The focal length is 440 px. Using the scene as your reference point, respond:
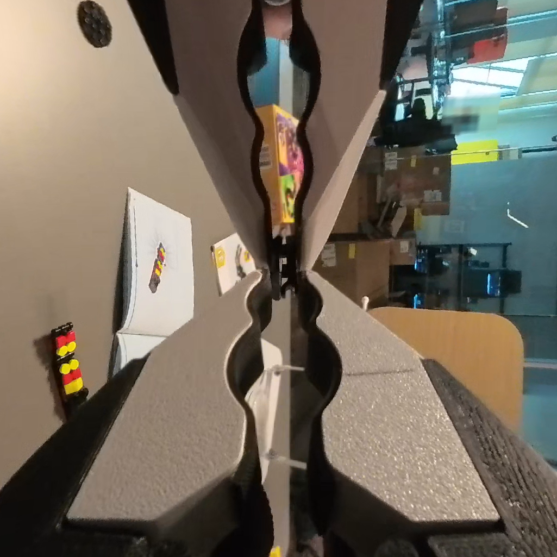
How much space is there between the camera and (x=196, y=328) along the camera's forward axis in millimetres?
106

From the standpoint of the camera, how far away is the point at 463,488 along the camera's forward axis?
0.215 feet

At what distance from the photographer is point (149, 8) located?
13.1 centimetres

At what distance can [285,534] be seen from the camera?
0.79 meters

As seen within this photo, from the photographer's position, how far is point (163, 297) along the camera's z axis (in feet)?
1.43

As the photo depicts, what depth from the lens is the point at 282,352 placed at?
2.519 ft

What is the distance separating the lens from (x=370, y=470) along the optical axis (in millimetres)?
69
